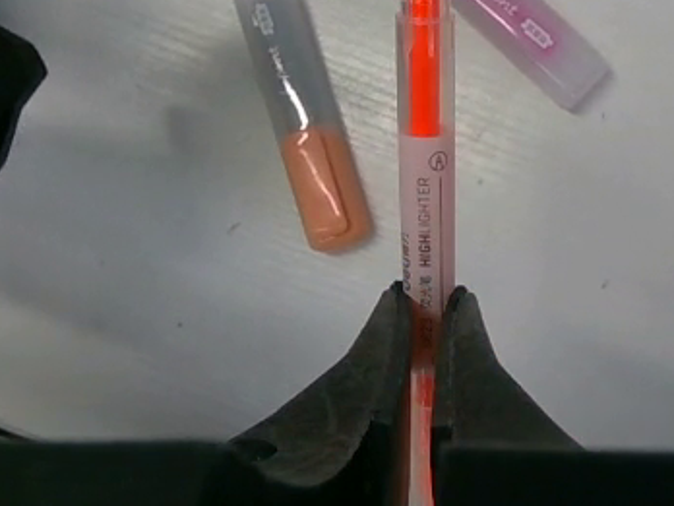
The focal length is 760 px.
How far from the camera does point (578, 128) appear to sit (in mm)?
269

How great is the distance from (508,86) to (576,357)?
0.341 ft

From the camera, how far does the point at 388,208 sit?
291 mm

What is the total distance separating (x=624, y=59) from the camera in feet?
0.865

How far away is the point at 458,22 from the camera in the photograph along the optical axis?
281 millimetres

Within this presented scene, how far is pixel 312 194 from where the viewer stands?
286 millimetres

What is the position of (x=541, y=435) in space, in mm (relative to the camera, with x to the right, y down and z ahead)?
(22, 19, 79)

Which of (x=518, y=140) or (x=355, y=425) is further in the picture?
(x=518, y=140)

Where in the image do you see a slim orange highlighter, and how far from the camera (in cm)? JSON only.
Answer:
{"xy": [421, 84], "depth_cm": 12.2}

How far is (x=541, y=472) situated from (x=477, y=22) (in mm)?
261

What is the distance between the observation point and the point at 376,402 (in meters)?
0.092

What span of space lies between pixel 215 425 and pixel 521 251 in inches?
5.45

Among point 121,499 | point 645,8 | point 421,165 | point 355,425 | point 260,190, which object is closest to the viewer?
point 121,499

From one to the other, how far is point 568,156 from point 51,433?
236mm

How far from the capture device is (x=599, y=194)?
26.8cm

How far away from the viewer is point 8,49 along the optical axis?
0.251 meters

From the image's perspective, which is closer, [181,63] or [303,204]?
[303,204]

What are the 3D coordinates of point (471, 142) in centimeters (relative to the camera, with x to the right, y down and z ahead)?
(5.1, -4.2, 28.1)
